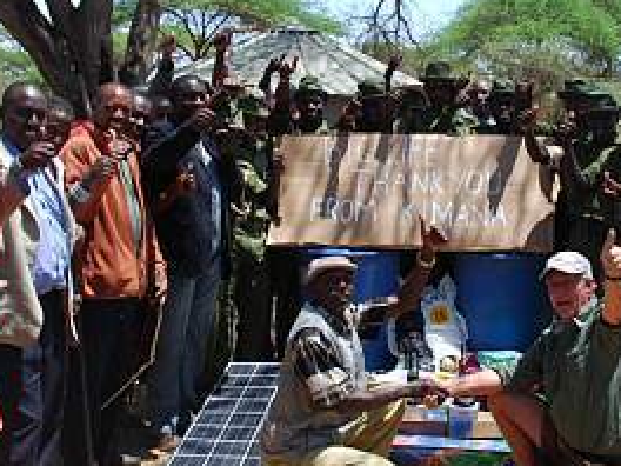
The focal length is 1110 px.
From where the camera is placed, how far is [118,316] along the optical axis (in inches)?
217

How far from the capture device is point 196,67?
1792 centimetres

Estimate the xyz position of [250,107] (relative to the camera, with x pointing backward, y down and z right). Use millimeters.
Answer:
(-6788, -767, -364)

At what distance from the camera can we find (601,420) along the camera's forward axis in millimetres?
4761

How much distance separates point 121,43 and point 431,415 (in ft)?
96.3

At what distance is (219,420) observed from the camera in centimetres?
589

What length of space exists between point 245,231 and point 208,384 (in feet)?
3.11

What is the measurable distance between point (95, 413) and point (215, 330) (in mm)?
1149

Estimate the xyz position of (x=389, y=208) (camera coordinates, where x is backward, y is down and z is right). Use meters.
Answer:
(-6.63, -0.15, 0.47)

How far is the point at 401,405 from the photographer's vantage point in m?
5.09

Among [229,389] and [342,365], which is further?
[229,389]

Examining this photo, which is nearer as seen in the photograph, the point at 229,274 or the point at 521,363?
the point at 521,363

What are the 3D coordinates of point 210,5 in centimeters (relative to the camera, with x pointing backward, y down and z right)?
(-3150, -642, -282)

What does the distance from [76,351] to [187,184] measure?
3.44 feet

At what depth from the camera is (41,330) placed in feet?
14.7

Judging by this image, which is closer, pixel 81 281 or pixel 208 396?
pixel 81 281

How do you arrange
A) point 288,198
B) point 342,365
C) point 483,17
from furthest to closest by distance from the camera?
point 483,17
point 288,198
point 342,365

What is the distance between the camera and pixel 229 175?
6.45m

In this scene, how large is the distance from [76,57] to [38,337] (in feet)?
18.5

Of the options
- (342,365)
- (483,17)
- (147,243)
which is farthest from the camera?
(483,17)

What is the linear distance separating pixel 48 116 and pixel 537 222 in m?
3.00

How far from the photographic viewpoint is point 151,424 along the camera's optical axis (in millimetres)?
6198

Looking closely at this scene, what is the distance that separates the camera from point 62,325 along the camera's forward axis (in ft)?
15.8
